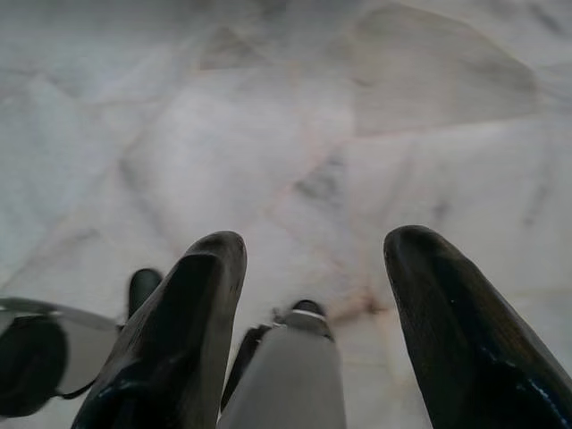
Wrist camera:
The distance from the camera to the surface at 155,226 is 66 centimetres.
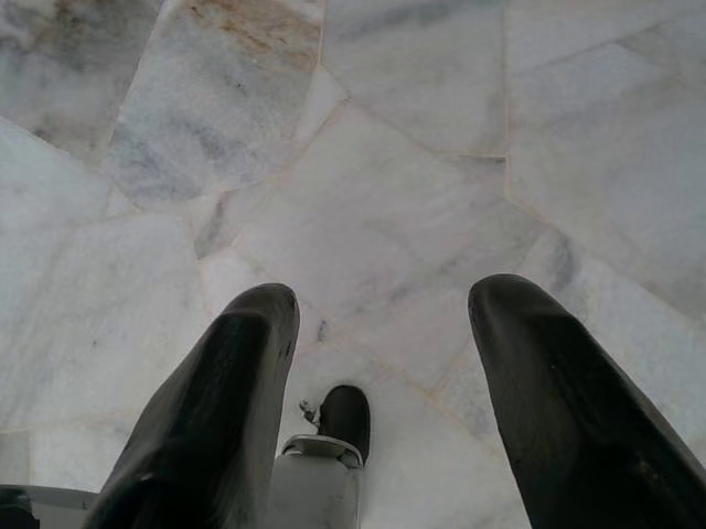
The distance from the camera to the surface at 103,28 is 81 centimetres.
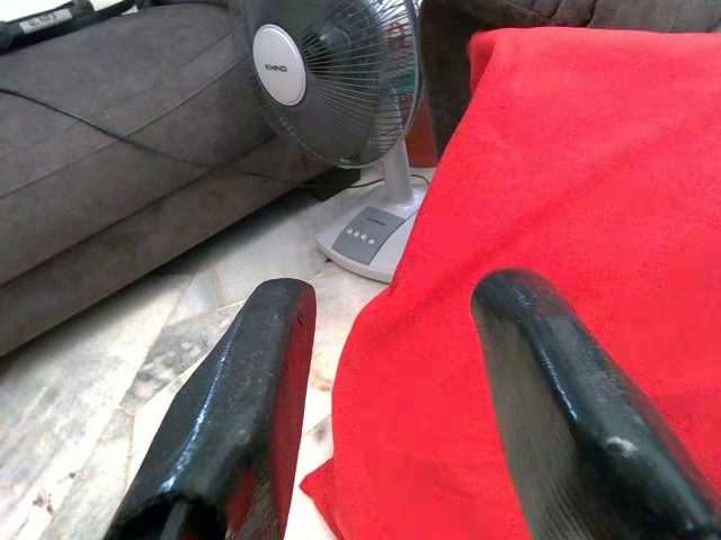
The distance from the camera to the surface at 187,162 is 77 centimetres.
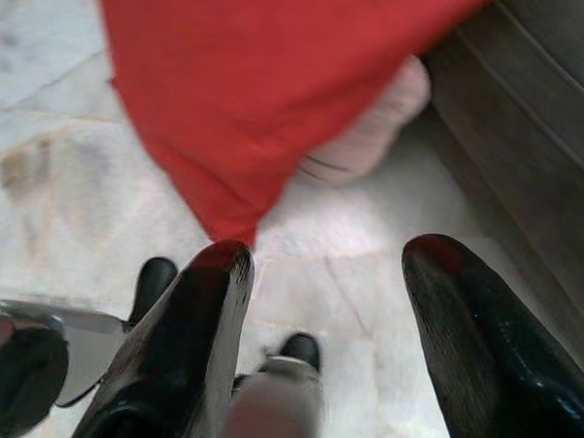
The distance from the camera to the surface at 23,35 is 77 centimetres.
